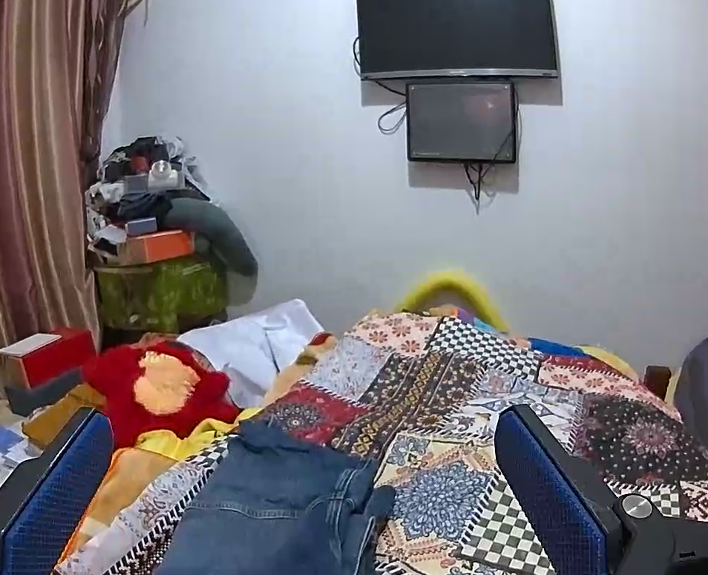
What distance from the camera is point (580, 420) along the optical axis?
2.145ft

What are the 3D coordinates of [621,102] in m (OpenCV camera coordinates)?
(0.989, -0.649, 1.350)

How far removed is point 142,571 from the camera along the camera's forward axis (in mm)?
440

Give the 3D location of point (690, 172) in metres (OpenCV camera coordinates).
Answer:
(1.265, -0.405, 1.314)

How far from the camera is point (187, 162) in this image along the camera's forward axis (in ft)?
6.407

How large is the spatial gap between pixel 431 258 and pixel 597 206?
681 millimetres

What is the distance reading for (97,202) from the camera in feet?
6.094

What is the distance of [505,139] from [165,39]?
5.520 ft

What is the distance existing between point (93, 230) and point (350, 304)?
3.863 feet

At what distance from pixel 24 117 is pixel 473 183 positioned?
73.20 inches

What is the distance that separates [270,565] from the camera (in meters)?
0.372

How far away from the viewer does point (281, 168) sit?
1.873 m

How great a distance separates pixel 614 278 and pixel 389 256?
90.1 centimetres

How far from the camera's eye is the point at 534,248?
5.286 ft

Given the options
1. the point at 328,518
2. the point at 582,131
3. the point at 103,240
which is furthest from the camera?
the point at 103,240

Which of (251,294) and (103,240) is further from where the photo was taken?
(251,294)

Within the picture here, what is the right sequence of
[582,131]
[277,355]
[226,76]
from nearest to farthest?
[277,355] → [582,131] → [226,76]

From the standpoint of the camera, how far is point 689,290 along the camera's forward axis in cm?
141.8

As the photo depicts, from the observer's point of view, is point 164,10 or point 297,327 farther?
point 164,10

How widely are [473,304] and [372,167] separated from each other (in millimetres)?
659

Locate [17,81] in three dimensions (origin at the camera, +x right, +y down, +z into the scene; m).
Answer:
(-1.405, -0.876, 1.396)

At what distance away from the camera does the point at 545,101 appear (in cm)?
145.4

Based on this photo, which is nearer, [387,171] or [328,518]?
[328,518]
